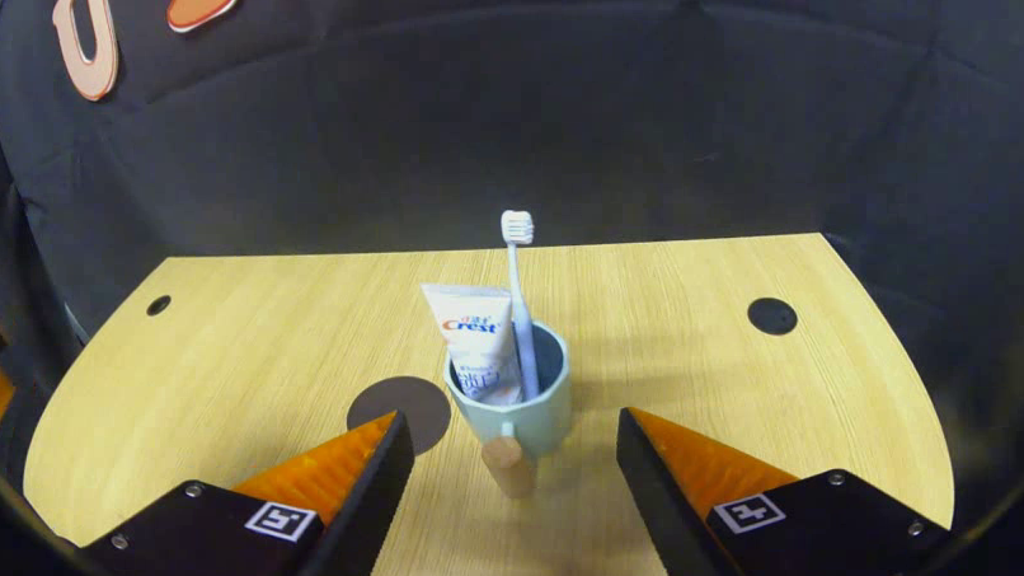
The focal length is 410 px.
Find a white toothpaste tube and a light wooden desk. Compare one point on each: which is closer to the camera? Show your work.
White toothpaste tube: at (475, 336), depth ≈ 19.8 cm
Light wooden desk: at (259, 374), depth ≈ 37.2 cm
Compare the depths: 19.8 < 37.2
Closer: white toothpaste tube
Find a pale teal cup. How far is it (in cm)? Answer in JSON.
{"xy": [526, 420], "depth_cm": 22.2}
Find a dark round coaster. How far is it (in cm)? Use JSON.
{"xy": [402, 390], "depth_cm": 34.5}
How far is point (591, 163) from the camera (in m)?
0.400
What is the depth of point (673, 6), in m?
0.267
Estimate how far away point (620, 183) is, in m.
0.413
